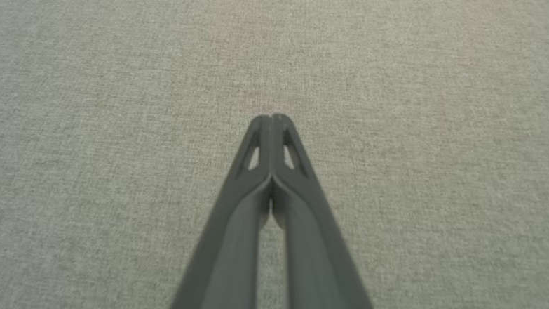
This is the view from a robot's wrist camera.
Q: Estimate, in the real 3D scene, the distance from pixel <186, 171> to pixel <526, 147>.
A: 0.168 m.
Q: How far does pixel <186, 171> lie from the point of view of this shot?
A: 0.158 m.
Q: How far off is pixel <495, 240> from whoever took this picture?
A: 0.151 m.
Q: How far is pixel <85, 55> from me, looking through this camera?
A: 0.194 m.
